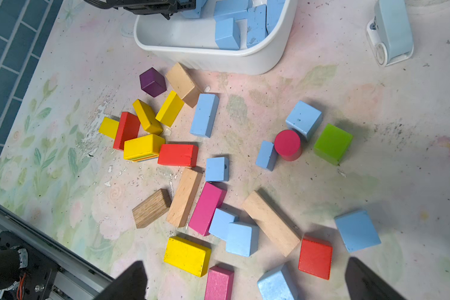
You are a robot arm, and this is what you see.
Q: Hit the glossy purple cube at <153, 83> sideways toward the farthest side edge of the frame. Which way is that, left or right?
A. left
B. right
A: B. right
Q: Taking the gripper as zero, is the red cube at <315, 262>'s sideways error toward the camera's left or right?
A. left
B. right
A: B. right
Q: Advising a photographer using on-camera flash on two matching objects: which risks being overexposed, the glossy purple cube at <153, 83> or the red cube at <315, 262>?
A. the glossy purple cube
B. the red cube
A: B. the red cube
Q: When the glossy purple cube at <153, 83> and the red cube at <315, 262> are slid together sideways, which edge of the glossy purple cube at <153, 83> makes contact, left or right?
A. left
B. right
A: B. right
